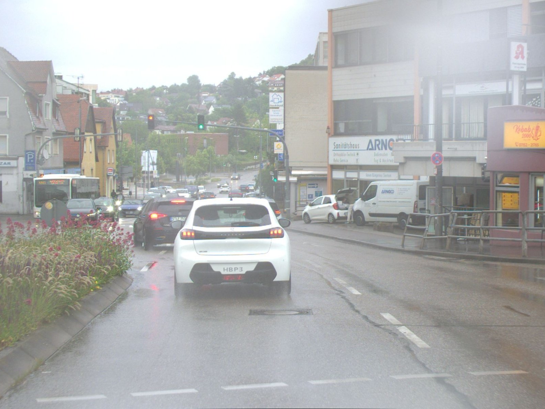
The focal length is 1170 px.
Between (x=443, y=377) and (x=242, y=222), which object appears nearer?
(x=443, y=377)

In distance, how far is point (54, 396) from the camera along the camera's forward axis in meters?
9.16

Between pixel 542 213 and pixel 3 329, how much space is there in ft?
68.8

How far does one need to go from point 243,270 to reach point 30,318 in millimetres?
4946

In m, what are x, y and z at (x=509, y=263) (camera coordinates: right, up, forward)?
(5.22, -1.30, 25.63)

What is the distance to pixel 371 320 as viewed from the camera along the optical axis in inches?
561

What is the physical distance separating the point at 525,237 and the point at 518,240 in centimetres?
31

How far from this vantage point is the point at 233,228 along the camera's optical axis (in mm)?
15980

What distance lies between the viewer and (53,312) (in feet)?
39.5

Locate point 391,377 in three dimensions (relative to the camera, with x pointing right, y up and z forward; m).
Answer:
(1.00, -1.45, 9.83)

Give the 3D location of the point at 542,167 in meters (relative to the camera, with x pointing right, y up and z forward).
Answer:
(6.82, 0.92, 29.34)

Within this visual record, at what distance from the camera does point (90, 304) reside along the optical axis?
1389cm

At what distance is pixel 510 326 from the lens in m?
13.6

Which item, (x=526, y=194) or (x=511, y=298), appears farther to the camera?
(x=526, y=194)

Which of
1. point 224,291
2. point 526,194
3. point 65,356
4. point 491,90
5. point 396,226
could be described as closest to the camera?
point 65,356

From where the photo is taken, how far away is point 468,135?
4493cm

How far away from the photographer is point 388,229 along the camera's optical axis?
5132 cm

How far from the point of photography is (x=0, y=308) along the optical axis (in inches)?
449

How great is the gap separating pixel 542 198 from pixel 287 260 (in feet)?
49.8

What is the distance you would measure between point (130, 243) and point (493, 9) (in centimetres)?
3782

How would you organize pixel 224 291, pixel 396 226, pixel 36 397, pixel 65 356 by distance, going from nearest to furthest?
pixel 36 397
pixel 65 356
pixel 224 291
pixel 396 226

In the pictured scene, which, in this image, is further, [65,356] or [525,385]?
[65,356]

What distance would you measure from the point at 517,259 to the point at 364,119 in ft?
131
